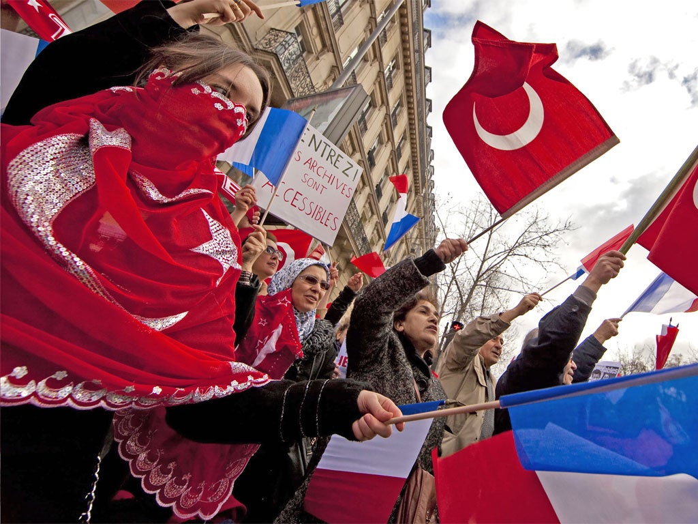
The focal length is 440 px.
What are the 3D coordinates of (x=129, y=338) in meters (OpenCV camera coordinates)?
(-0.53, 0.18, 1.06)

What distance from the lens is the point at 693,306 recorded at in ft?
14.2

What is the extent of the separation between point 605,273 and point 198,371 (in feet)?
7.72

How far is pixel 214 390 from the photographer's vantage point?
1137 mm

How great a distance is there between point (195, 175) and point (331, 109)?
14.1 ft

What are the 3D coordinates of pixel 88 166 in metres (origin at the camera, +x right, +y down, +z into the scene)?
(-0.70, -0.26, 1.17)

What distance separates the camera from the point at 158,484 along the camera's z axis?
49.1 inches

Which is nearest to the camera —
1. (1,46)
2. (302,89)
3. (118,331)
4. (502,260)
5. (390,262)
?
(118,331)

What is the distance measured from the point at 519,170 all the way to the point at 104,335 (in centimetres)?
292

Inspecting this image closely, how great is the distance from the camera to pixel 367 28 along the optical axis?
651 inches

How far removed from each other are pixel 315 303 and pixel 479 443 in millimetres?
1879

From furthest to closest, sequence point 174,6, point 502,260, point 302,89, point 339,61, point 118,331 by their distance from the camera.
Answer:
point 502,260
point 339,61
point 302,89
point 174,6
point 118,331

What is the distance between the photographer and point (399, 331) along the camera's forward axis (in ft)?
9.07

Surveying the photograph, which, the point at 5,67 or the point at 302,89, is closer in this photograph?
the point at 5,67

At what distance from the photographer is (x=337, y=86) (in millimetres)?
7980

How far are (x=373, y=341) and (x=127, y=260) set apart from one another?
1378 millimetres

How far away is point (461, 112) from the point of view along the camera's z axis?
130 inches

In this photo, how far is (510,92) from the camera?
316 cm

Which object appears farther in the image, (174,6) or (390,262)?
(390,262)

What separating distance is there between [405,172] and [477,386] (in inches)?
949

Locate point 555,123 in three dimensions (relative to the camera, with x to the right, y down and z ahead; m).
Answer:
(1.45, -0.97, 3.06)

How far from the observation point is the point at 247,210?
96.1 inches

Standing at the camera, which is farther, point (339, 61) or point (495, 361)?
point (339, 61)
